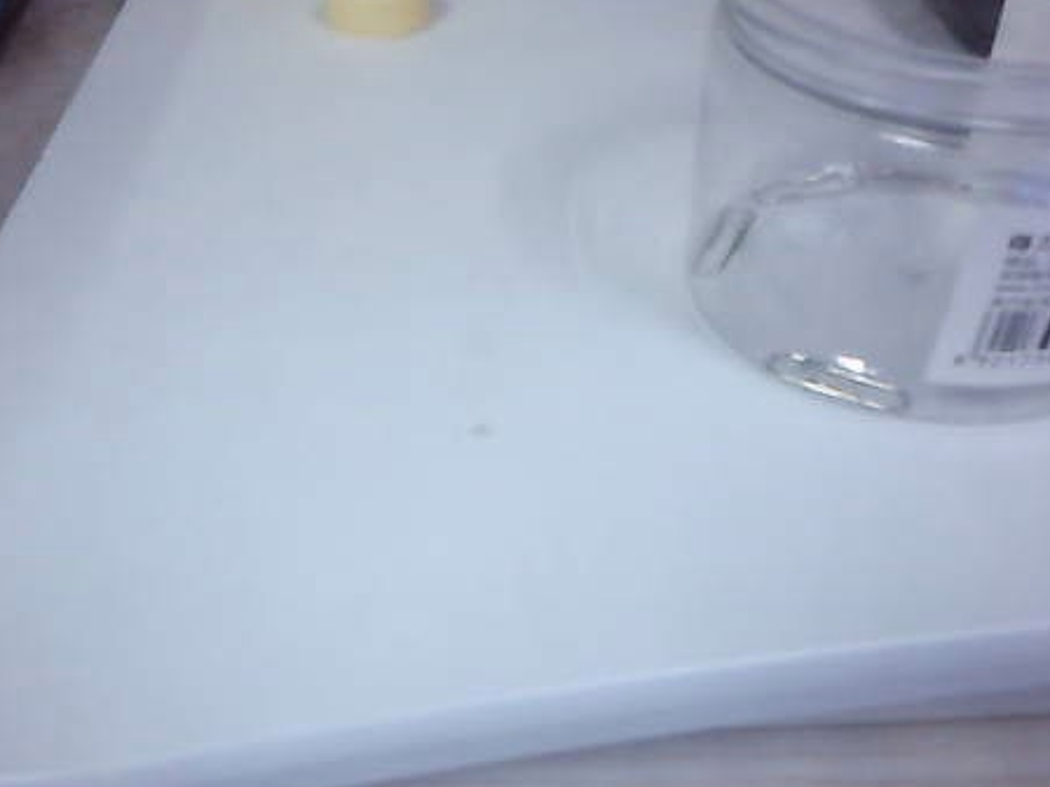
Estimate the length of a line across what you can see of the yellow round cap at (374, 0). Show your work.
Physical size ≈ 3.2 cm
Edge pixels: (326, 0), (427, 0)
Size in the image = 427 - 326 = 101 px
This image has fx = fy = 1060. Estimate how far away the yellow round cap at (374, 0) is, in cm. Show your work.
Distance = focal length × physical size / size in the image = 1060 × 3.2 / 101 = 33.6 cm
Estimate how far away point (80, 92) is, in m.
0.317
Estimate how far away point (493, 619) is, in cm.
17.5
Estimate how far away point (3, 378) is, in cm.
22.5
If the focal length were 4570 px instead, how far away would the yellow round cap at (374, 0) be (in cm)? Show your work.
Distance = focal length × physical size / size in the image = 4570 × 3.2 / 101 = 144.8 cm
